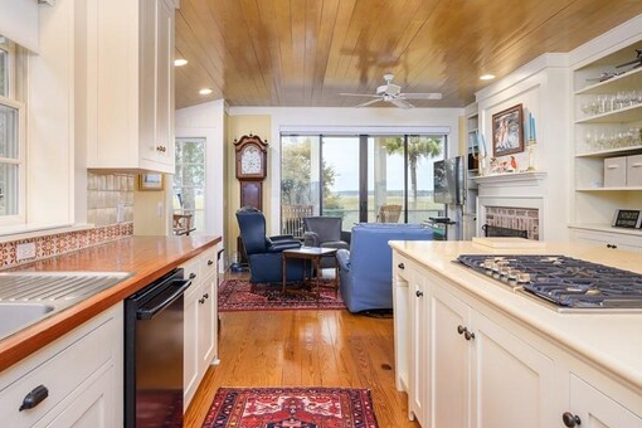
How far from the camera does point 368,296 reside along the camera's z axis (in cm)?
378

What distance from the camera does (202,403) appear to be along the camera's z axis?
2261 millimetres

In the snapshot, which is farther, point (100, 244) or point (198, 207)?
point (198, 207)

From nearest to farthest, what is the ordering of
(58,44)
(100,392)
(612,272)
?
(100,392), (612,272), (58,44)

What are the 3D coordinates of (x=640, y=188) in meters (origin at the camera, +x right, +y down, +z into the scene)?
(2.49, -0.21, 3.18)

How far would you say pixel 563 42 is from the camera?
3.54m

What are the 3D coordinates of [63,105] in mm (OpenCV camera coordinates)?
(-1226, -519, 1810)

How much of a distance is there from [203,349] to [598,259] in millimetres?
2100

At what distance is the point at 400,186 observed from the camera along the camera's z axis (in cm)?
647

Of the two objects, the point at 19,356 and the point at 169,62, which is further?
the point at 169,62

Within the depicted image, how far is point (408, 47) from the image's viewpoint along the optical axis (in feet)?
11.7

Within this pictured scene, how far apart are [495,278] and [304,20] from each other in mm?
2428

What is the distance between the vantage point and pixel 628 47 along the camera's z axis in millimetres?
3253

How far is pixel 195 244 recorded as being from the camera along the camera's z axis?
92.7 inches

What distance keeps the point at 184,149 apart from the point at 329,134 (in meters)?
2.22

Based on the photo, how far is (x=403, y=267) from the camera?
222cm

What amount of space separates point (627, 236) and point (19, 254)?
409 centimetres

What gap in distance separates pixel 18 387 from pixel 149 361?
69 cm

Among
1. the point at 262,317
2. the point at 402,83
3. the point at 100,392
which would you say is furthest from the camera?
the point at 402,83

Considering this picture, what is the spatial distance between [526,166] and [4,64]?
14.5 ft

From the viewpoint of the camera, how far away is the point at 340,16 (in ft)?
9.47

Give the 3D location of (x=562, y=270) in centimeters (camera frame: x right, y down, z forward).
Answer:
(87, 20, 147)
